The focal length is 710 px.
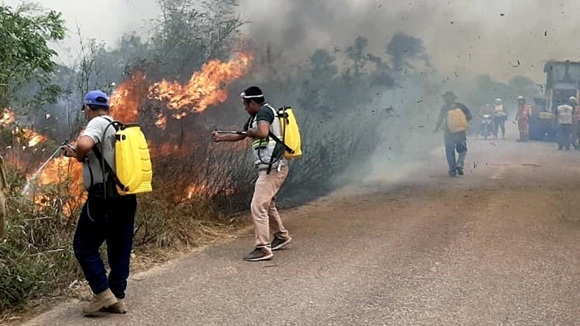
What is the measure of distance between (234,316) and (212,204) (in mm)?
3452

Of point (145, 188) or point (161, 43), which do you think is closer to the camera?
point (145, 188)

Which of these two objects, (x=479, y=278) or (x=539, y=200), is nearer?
(x=479, y=278)

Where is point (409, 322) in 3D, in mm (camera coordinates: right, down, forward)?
(793, 1056, 4691)

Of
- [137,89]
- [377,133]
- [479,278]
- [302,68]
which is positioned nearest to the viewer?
[479,278]

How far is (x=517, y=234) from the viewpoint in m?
7.49

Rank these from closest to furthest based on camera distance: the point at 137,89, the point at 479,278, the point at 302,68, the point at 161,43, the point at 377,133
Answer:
the point at 479,278, the point at 137,89, the point at 161,43, the point at 302,68, the point at 377,133

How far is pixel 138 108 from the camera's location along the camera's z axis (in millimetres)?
8422

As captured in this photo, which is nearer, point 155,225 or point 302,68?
point 155,225

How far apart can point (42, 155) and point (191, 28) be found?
4504 millimetres

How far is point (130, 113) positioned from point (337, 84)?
246 inches

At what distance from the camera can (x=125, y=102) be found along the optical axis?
8.47 metres

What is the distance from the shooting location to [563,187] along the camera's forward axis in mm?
11297

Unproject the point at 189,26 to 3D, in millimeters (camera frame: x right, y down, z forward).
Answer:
(-1552, -2113, 10953)

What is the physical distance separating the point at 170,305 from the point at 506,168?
1095cm

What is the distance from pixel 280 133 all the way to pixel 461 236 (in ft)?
7.64

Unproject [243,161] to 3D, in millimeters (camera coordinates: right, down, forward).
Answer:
(-566, -18, 8625)

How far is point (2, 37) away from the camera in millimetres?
6734

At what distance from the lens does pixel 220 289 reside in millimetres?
5441

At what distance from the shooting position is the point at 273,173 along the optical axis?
6.47 meters

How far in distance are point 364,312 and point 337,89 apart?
367 inches

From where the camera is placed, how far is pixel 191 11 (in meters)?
11.2

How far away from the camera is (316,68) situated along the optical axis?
13141 millimetres
